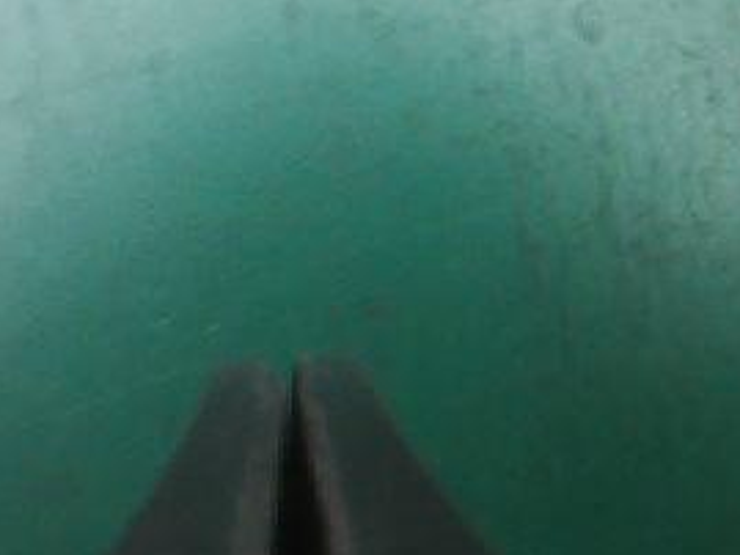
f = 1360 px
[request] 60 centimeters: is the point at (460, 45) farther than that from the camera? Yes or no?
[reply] no
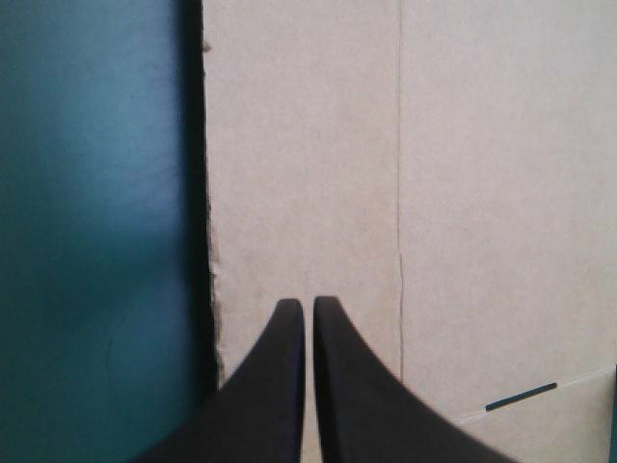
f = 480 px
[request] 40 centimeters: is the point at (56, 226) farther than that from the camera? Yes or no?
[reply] no
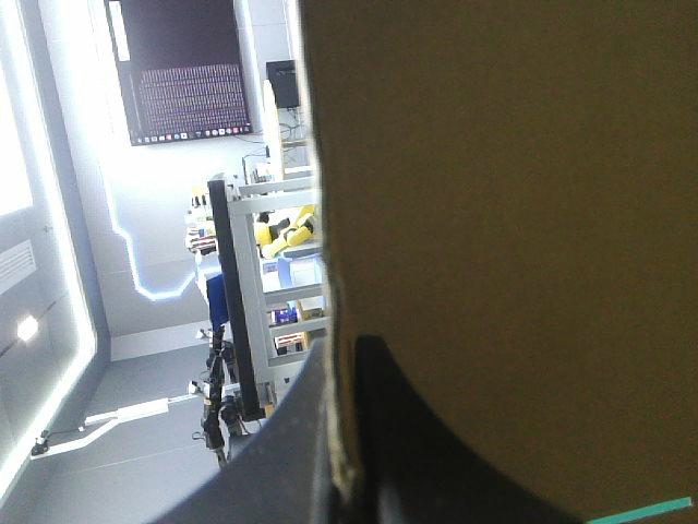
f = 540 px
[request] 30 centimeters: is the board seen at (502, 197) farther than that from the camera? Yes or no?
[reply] no
